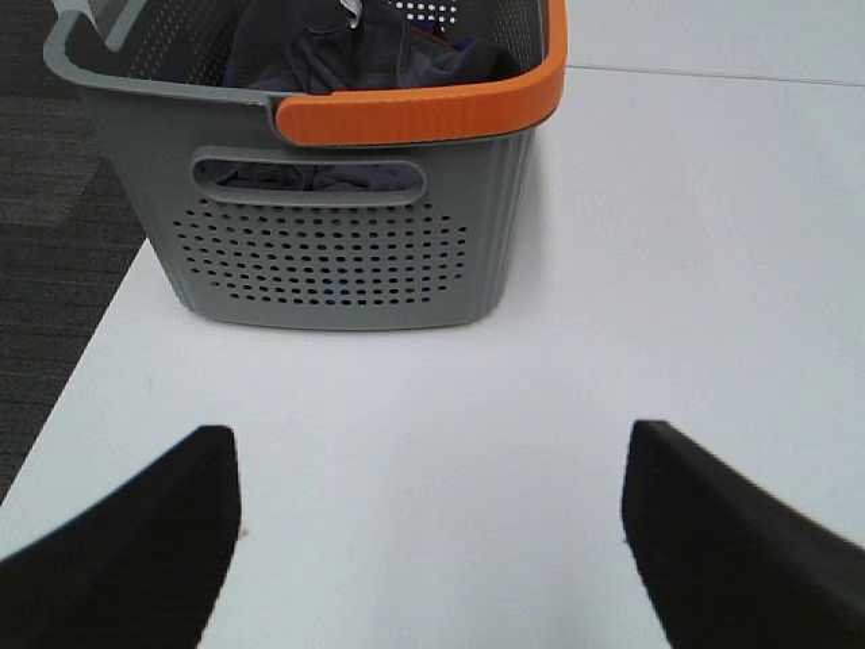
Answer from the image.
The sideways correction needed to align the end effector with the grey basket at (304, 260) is 0.070m left.
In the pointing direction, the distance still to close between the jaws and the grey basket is 0.278m.
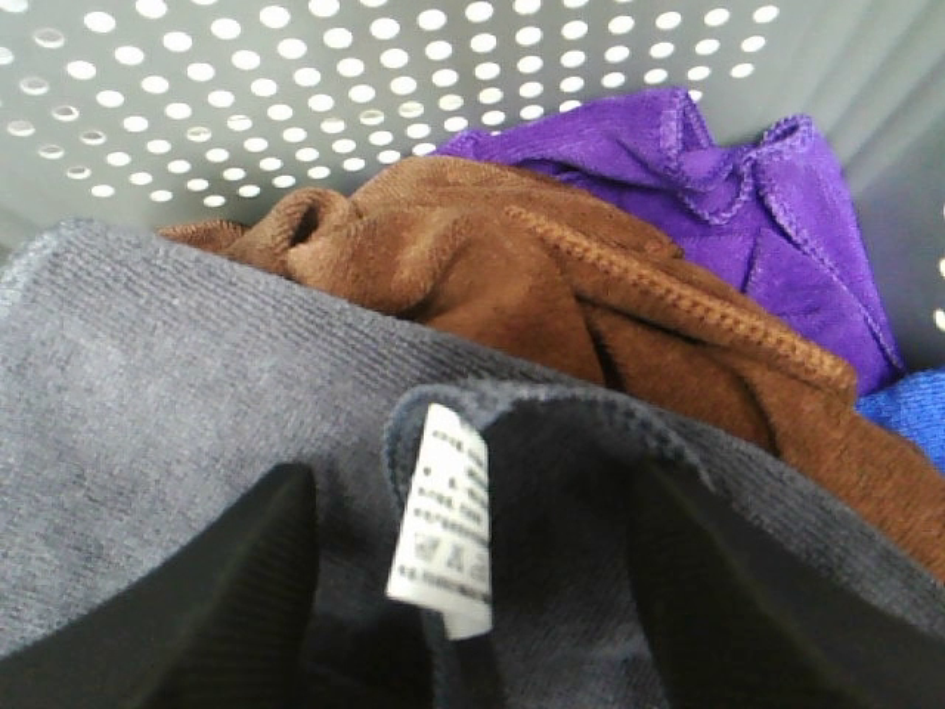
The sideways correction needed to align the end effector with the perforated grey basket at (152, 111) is 0.067m left.
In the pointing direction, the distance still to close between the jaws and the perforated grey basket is 0.064m.
